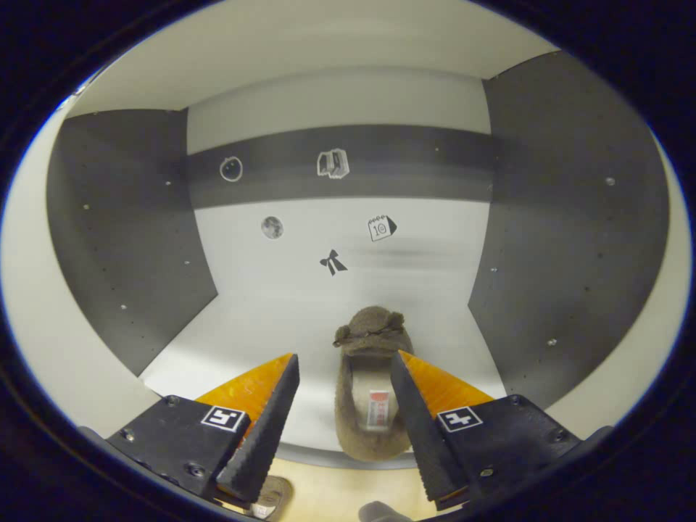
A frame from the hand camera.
Q: Any idea how far the spot at <468, 343> is from the spot at <231, 243>, in centimeters?
A: About 43cm.
Q: Given the spot at <415, 387> and the spot at <468, 343>, return the one farther from the camera.
A: The spot at <468, 343> is the farther one.
Q: Does the camera see the spot at <443, 149> from a shorter distance than the spot at <518, 185>?
A: No.
